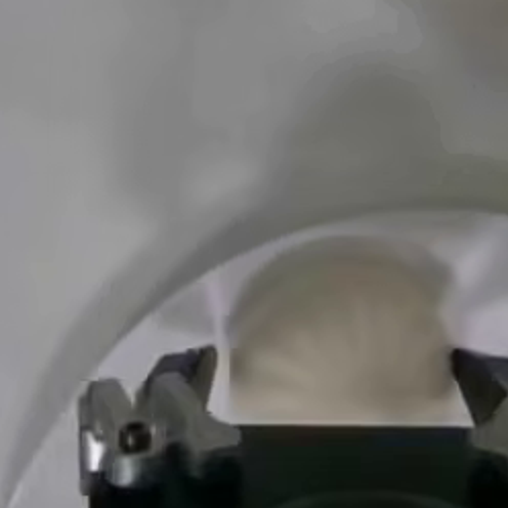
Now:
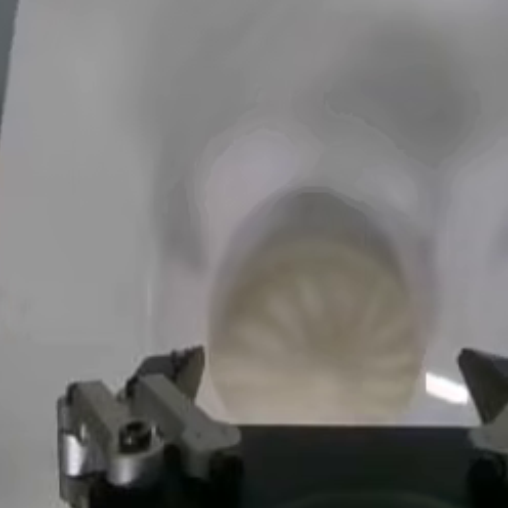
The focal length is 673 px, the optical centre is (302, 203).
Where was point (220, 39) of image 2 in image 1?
[53, 374]
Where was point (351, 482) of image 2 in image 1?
on the gripper
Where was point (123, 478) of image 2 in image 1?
on the gripper
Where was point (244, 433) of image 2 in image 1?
on the gripper
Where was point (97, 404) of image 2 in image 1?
on the gripper
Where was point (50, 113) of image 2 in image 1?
out of view
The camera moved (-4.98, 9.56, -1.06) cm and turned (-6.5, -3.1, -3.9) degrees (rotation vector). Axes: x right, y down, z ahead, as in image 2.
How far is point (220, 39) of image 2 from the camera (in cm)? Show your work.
Same point in image 1: (53, 374)
Lens distortion: small
With the camera's turn undone = (53, 374) rotated by (6.5, 3.1, 3.9) degrees = (90, 277)
Disparity in y = 277 − 39 = 238 px
Pixels from centre = 277 − 203 = 74 px
Depth = (focal length × move down − pixels from centre × move ahead) / disparity = (673 × 9.56 − 74 × (-1.06)) / 238 = (6433.88 − (-78.44)) / 238 = 6512.32 / 238 = 27.4 cm
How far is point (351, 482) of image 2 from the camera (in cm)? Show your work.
Same point in image 1: it moves with the camera, so can't triangulate
Depth by eye ≈ 14.7 cm
